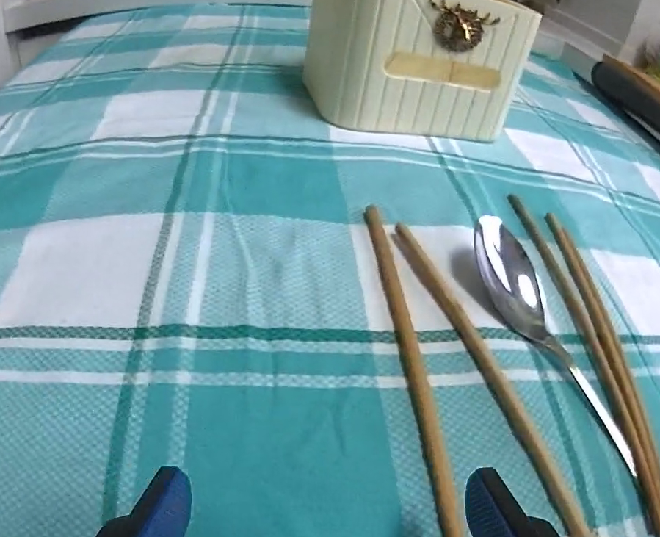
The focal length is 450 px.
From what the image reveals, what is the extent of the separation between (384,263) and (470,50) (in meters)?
0.19

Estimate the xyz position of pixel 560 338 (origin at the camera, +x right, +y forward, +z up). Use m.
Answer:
(0.115, 0.203, -0.031)

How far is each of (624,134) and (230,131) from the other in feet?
1.71

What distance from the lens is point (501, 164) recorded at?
1.094 ft

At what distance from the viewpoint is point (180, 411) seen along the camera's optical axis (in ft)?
0.48

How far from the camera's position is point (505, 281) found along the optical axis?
197 mm

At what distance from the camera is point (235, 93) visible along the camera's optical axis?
35.8 cm

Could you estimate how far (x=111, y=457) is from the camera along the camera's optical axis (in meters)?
0.13

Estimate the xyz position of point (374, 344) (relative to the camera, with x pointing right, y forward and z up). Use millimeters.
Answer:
(18, 183, -31)

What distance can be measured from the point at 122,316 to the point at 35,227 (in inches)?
3.70

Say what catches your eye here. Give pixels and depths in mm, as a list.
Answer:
- teal plaid tablecloth (73, 311): 174 mm
- steel spoon (513, 281): 197 mm
- cream utensil holder (418, 68): 301 mm

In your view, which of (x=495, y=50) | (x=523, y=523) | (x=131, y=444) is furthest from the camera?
(x=495, y=50)

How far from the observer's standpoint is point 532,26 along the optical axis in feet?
0.94

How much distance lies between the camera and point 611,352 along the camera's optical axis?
0.20 metres

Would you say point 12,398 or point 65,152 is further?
point 65,152

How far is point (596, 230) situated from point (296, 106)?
0.25 metres

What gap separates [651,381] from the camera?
0.630 feet

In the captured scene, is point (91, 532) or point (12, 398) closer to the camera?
point (91, 532)
